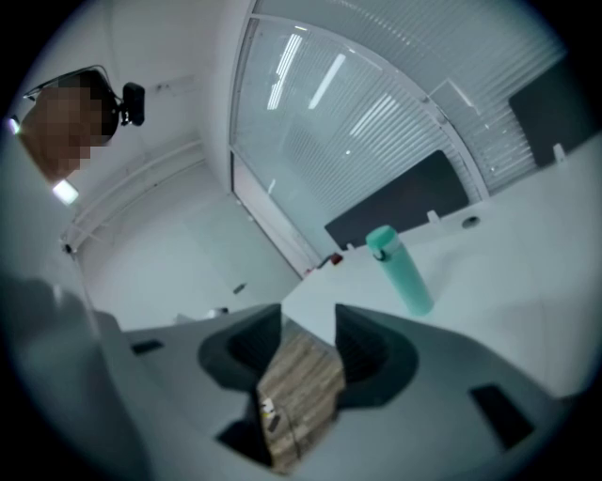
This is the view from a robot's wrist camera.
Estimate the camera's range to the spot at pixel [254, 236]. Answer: 2.14 m.
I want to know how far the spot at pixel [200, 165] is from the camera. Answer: 2.23 m.
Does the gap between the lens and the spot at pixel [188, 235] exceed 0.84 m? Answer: Yep.
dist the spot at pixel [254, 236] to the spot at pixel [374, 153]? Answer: 1.96 m.
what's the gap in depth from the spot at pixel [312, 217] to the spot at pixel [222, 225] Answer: 0.90 m.
